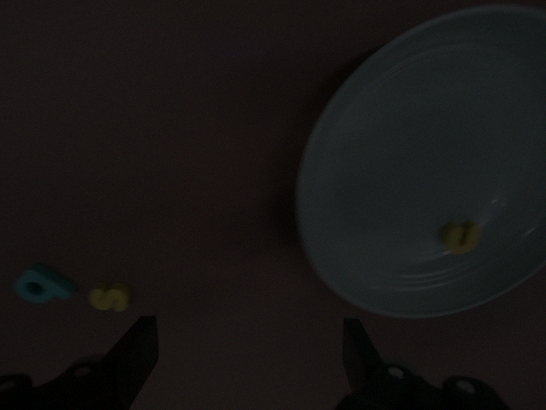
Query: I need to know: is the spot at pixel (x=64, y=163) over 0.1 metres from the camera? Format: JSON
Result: {"result": true}
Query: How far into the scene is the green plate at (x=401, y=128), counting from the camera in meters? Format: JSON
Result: {"result_m": 0.206}
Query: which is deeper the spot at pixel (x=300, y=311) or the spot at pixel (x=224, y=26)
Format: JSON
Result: {"result": "spot at pixel (x=300, y=311)"}
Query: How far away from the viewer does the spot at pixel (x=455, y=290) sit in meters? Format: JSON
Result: {"result_m": 0.249}
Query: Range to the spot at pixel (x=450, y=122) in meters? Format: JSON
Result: {"result_m": 0.208}
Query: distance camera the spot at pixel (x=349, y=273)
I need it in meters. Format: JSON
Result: {"result_m": 0.236}
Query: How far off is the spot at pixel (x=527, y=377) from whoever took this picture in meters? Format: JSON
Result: {"result_m": 0.322}
